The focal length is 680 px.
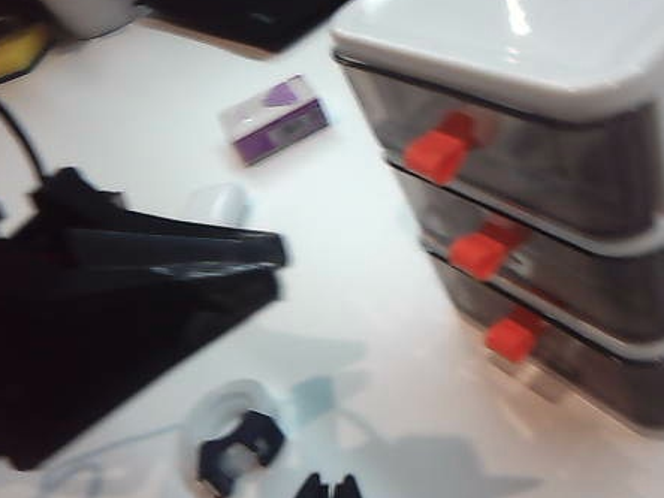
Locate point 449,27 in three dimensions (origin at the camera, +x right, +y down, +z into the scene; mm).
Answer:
(37, -71, 214)

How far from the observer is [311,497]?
0.092 m

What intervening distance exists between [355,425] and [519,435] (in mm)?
78

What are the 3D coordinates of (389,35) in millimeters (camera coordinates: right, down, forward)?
(19, -72, 227)

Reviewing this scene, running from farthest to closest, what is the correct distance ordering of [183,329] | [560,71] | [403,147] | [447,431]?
[447,431] → [403,147] → [183,329] → [560,71]

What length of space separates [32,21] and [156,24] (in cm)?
25.7

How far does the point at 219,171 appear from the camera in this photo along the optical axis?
547mm

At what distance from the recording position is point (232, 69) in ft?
2.272

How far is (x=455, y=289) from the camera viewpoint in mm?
319

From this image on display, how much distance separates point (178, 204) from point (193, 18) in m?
0.350

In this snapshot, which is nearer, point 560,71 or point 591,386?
point 560,71

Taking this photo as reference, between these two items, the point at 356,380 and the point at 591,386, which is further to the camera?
the point at 356,380

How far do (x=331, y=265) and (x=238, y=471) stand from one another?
0.439 feet

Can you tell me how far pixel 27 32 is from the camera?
1007mm

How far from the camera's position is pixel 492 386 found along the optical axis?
30.1cm

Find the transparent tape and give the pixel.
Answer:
(237, 447)

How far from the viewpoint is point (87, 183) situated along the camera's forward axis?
24.9 centimetres

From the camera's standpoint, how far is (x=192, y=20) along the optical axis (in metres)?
0.801
